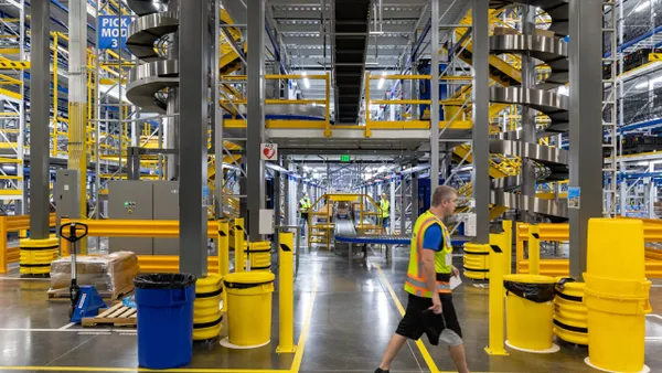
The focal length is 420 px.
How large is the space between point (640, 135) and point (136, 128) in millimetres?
20425

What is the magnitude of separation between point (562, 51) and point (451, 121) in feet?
9.06

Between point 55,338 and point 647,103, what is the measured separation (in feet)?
73.7

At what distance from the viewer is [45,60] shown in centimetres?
957

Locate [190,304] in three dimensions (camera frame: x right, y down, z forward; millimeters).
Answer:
(-1595, 1333, 4746)

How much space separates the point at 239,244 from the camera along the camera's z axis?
7328 millimetres

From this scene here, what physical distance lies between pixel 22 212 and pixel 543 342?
56.9ft

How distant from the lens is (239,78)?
1245 cm

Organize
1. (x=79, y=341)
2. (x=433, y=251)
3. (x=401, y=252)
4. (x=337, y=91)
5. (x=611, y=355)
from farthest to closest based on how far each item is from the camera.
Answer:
1. (x=401, y=252)
2. (x=337, y=91)
3. (x=79, y=341)
4. (x=611, y=355)
5. (x=433, y=251)

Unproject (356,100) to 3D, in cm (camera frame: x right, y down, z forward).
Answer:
(78, -259, 1266)

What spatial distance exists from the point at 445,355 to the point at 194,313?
10.2 feet

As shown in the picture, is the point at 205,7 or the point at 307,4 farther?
the point at 307,4

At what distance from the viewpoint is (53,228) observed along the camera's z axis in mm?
17969

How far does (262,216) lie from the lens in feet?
24.9

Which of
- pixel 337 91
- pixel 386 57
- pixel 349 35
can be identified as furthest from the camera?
pixel 386 57

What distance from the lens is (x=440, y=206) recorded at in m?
4.04

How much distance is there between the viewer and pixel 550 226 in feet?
29.3

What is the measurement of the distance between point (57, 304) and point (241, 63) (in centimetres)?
831

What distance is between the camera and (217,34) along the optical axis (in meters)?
9.40

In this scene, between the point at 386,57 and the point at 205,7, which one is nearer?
the point at 205,7

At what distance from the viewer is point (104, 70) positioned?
17.7 metres

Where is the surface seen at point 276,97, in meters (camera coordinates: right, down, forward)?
(-1.97, -3.20, 15.09)

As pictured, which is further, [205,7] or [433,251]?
[205,7]
